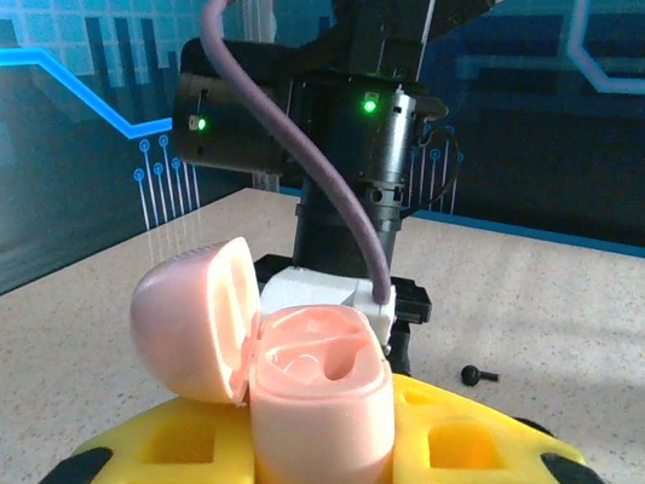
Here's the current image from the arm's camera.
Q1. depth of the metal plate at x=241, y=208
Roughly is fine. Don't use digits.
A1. Metal plate not visible

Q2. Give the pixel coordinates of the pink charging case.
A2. x=321, y=403

